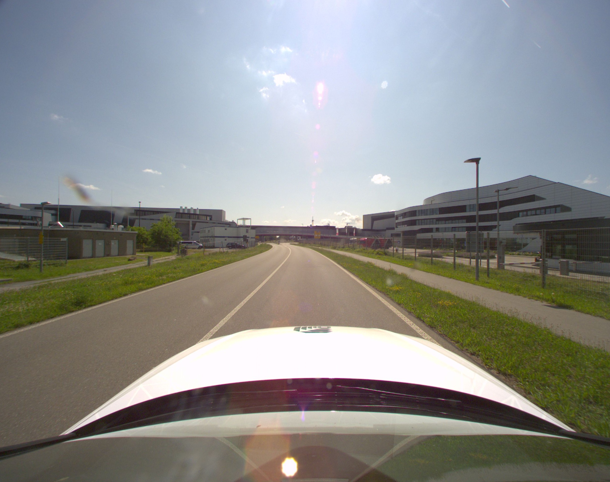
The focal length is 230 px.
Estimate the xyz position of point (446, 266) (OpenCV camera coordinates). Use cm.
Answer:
(848, 166, 1415)

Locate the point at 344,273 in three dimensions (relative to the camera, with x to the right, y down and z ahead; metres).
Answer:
(1.60, 1.54, 10.41)

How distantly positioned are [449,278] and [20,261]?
29.5m

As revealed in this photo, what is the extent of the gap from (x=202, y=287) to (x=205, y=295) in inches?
49.9

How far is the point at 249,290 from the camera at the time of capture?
7227mm

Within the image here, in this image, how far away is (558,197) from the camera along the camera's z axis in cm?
6028

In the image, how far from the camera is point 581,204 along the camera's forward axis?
54974mm

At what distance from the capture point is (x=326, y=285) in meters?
7.72

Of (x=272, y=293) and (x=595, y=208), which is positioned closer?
(x=272, y=293)

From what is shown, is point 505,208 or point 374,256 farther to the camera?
point 505,208

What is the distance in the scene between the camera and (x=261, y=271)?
38.6ft

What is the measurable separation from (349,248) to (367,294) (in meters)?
30.2

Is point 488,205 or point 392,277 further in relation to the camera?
point 488,205

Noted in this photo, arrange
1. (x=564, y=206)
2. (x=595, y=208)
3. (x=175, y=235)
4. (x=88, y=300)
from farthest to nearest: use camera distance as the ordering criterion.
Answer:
(x=564, y=206) > (x=595, y=208) > (x=175, y=235) > (x=88, y=300)

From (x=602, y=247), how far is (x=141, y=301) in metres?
12.7

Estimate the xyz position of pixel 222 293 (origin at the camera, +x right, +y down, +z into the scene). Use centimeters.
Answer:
(-264, 161, 691)

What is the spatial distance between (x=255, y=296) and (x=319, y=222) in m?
65.5

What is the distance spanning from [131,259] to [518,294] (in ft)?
108

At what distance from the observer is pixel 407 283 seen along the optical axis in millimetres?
8120

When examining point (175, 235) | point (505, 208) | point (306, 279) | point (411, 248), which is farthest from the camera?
point (505, 208)

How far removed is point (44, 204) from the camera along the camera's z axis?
51.4 ft

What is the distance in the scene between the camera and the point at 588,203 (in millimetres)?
53910

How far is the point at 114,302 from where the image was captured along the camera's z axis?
6.04 m
